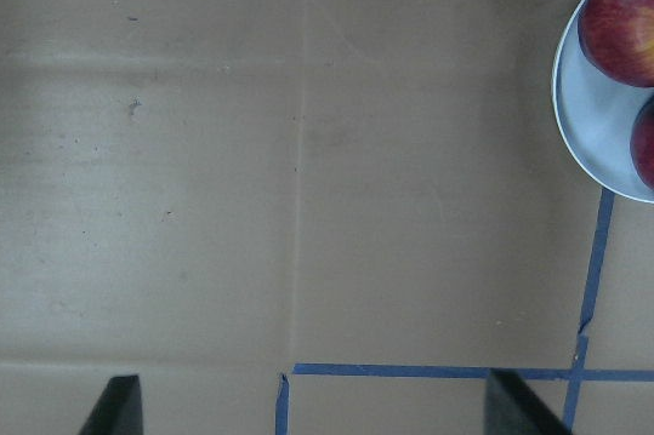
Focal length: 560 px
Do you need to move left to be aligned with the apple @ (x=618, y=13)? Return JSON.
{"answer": false}
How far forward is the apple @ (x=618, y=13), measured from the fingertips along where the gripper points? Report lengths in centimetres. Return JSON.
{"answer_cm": 18.4}
